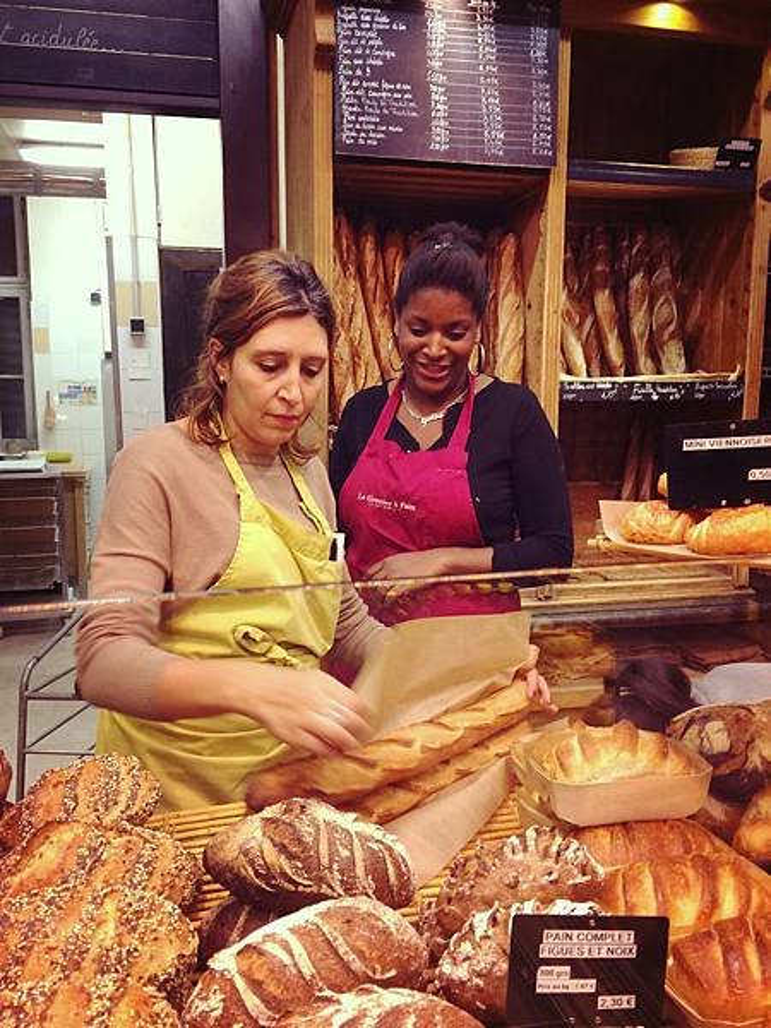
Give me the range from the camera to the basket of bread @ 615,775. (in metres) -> 1.757 metres
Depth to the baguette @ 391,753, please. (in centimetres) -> 170.4 centimetres
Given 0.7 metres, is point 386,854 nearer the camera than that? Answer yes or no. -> no
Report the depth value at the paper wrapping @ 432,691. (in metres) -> 1.751 metres
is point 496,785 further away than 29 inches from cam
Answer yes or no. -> yes
